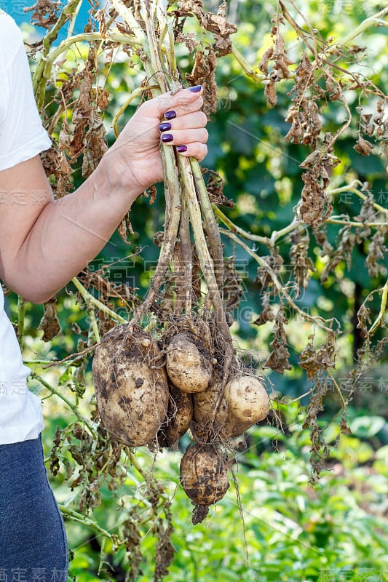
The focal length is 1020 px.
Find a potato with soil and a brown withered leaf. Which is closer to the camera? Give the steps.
Potato with soil: at (130, 386), depth ~ 114.7 cm
Brown withered leaf: at (279, 345), depth ~ 143.2 cm
Comparison: 114.7 < 143.2
Answer: potato with soil
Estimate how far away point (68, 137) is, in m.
1.36
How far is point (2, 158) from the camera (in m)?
1.19
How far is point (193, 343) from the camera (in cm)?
117.1
